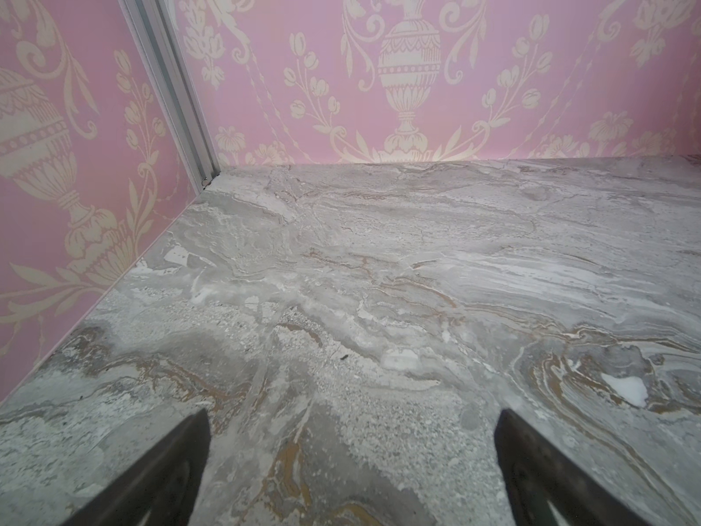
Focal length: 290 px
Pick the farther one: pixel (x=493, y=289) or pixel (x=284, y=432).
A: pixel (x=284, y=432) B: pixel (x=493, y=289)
B
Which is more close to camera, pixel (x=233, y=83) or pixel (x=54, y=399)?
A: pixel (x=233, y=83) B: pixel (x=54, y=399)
B
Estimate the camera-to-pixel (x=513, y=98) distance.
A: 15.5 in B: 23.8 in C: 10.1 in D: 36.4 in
A
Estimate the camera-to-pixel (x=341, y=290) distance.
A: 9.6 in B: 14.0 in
A
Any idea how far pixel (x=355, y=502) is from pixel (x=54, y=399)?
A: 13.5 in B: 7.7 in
B
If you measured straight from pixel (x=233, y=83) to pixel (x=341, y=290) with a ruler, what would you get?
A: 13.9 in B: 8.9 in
A
